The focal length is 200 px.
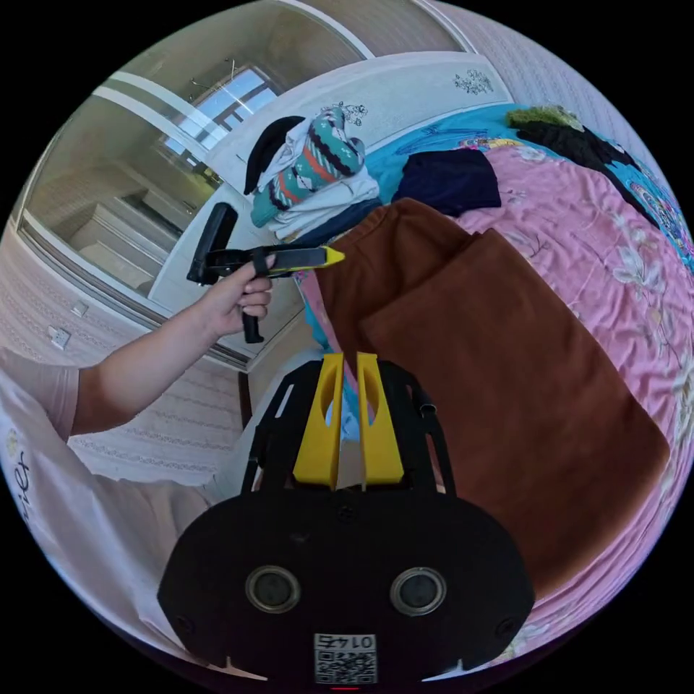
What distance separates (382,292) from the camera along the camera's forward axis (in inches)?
12.19

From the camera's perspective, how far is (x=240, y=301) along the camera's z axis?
0.226 metres

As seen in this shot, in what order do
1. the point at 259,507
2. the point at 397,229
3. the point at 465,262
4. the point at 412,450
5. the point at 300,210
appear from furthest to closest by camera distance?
the point at 300,210, the point at 397,229, the point at 465,262, the point at 412,450, the point at 259,507

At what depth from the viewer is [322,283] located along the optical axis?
1.221ft

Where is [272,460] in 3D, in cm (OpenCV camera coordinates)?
(-2.7, 3.7, 6.1)

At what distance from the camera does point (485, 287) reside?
21.1cm

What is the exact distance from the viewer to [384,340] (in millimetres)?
269

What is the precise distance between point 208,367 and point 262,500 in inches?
64.33

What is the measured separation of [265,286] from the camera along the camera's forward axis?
23.0 cm

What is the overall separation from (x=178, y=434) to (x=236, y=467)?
36.49 inches

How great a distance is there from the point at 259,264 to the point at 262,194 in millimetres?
406

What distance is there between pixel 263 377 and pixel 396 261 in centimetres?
146.2

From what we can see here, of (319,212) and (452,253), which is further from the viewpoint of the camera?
(319,212)

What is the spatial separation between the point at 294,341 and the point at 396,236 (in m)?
1.287

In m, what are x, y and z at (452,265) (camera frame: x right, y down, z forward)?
(0.138, -0.118, 0.234)

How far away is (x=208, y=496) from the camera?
0.266 m

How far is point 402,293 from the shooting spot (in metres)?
0.276

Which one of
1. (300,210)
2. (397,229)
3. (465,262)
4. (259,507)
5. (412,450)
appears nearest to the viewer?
(259,507)

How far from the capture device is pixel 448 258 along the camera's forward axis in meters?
0.260

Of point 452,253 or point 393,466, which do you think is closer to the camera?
point 393,466

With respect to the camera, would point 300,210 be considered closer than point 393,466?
No

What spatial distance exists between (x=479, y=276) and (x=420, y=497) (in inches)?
10.41

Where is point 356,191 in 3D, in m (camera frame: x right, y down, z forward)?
(0.018, -0.424, 0.427)
